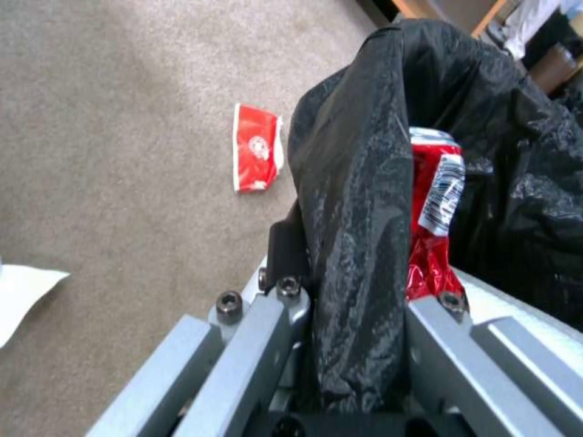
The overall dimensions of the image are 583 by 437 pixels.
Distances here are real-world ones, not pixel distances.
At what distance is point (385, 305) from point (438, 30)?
111 millimetres

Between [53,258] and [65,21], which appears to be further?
[65,21]

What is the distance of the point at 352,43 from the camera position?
1.05 meters

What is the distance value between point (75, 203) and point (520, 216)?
1.638 feet

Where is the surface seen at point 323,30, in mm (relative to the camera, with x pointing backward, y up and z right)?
(-987, 474, 110)

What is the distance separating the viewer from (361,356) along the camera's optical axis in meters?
0.08

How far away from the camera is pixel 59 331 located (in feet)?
1.13

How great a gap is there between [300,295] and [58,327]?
384 mm

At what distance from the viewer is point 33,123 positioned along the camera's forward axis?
1.388ft

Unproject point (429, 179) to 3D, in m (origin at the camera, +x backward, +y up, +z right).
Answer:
(-0.137, 0.014, 0.064)

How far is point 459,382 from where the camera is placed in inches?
2.49

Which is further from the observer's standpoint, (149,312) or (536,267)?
(149,312)

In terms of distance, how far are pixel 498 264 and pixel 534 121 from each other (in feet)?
0.26

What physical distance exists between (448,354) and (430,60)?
11.2 centimetres

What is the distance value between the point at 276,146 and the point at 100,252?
0.33m

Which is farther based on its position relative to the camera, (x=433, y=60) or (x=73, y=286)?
(x=73, y=286)

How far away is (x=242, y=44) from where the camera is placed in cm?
73.8

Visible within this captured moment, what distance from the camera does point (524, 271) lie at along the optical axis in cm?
20.8

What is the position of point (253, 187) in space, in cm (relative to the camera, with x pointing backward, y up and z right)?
(-55.5, 4.4, -7.0)

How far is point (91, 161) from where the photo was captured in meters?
0.44

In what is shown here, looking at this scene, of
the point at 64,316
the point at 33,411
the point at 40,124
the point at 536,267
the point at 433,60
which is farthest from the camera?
the point at 40,124

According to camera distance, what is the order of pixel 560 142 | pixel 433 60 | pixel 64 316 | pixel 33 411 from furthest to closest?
pixel 64 316, pixel 33 411, pixel 560 142, pixel 433 60

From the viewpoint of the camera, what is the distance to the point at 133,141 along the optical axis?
0.49 m
